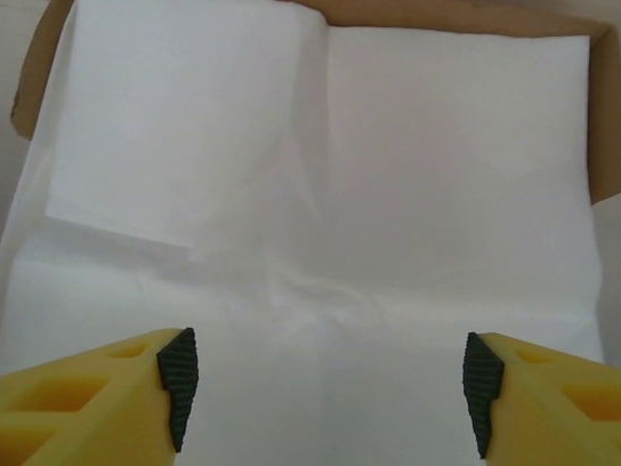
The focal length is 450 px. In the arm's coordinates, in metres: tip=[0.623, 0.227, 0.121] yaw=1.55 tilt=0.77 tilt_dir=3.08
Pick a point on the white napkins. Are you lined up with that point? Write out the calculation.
White napkins: at (315, 203)
Where the gripper would land if lowered straight down: (323, 345)
Offset right in the image ≈ -0.003 m
Offset up in the image ≈ 0.048 m
Image right, in the arm's axes = (cos(yaw), sin(yaw)) = (cos(1.55), sin(1.55)) = (0.021, 1.000)
Image up, in the arm's axes = (-sin(yaw), cos(yaw)) = (-1.000, 0.021)
Move = offset right × image right + offset up × image up = -0.003 × (0.021, 1.000) + 0.048 × (-1.000, 0.021) = (-0.048, -0.002) m
Goal = tip + move = (0.623, 0.227) + (-0.048, -0.002) = (0.575, 0.225) m
Distance to move = √((-0.048)² + (-0.002)²) = 0.048 m
Lined up (within 0.02 m)? 0.048 ≥ 0.02, so no
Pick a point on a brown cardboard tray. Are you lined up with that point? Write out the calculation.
Brown cardboard tray: at (607, 113)
Where the gripper would land if lowered straight down: (323, 345)
Offset right in the image ≈ 0.105 m
Offset up in the image ≈ 0.082 m
Image right, in the arm's axes = (cos(yaw), sin(yaw)) = (cos(1.55), sin(1.55)) = (0.021, 1.000)
Image up, in the arm's axes = (-sin(yaw), cos(yaw)) = (-1.000, 0.021)
Move = offset right × image right + offset up × image up = 0.105 × (0.021, 1.000) + 0.082 × (-1.000, 0.021) = (-0.080, 0.107) m
Goal = tip + move = (0.623, 0.227) + (-0.080, 0.107) = (0.543, 0.334) m
Distance to move = √((-0.080)² + 0.107²) = 0.134 m
Lined up (within 0.02 m)? 0.134 ≥ 0.02, so no
